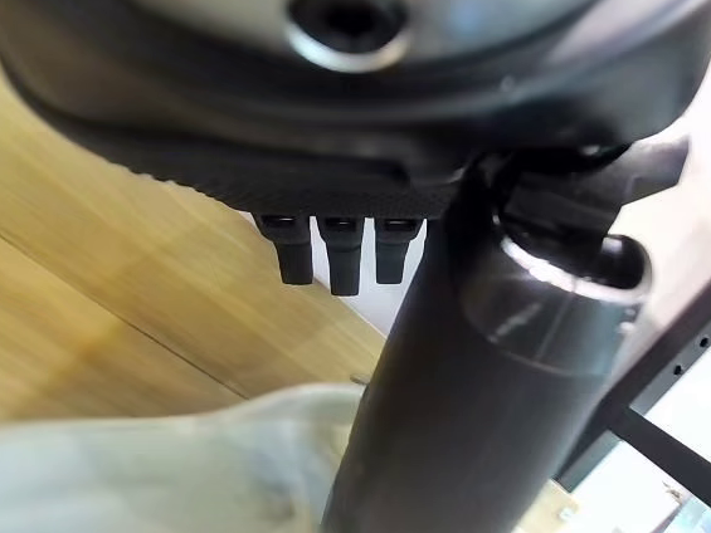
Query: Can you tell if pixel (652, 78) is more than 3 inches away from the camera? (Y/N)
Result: N
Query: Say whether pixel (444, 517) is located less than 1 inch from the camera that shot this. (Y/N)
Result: N
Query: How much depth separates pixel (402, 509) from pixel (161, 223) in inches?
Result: 4.3
